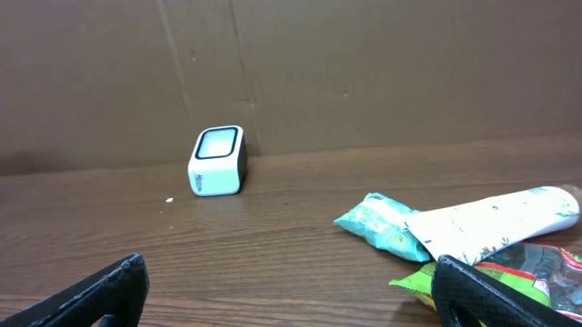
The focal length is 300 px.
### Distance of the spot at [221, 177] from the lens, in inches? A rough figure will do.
Looks like 20 in.

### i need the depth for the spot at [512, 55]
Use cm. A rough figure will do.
Roughly 50 cm from the viewpoint.

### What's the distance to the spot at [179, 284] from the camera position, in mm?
About 343 mm from the camera.

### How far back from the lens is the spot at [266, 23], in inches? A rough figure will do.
Maybe 21 in.

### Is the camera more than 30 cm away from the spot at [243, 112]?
Yes

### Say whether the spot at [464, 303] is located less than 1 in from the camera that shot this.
No

